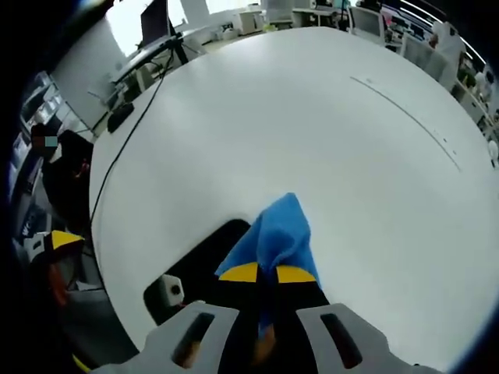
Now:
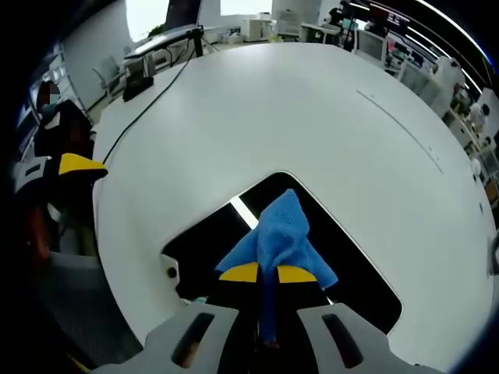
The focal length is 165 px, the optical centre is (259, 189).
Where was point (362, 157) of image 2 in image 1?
[350, 177]
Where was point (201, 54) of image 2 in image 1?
[186, 62]
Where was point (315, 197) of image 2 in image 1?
hidden
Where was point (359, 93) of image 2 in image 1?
[353, 80]
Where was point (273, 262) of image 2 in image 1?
on the gripper
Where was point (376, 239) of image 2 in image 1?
[355, 290]
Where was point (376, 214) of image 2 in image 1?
[360, 260]
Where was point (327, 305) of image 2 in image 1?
on the gripper
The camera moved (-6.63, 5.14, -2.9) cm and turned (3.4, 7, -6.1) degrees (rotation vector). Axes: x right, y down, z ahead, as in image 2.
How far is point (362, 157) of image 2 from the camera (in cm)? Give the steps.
In image 1: (350, 177)
Lens distortion: too large to triangulate
Depth: about 19.4 cm
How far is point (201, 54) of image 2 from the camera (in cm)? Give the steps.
In image 1: (186, 62)
Lens distortion: too large to triangulate
Depth: about 58.3 cm
